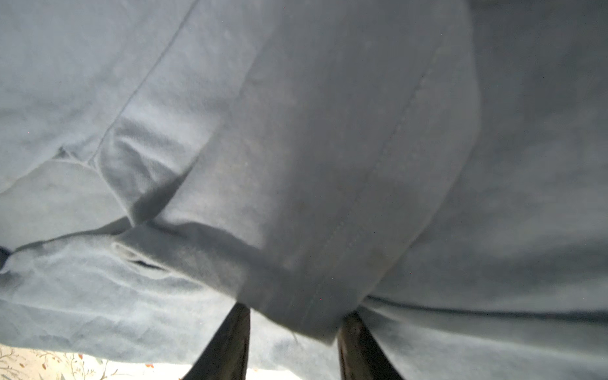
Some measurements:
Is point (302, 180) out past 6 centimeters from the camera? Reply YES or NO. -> YES
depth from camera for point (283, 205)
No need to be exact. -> That's 9 centimeters.
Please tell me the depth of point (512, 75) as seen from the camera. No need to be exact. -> Close to 6 centimeters.
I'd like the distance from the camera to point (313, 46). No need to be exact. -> Estimated at 7 centimeters.
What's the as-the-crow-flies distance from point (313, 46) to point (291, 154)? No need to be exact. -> approx 3 centimeters
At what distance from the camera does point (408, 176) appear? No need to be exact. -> 7 centimeters.
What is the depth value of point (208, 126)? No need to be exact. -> Estimated at 9 centimeters.
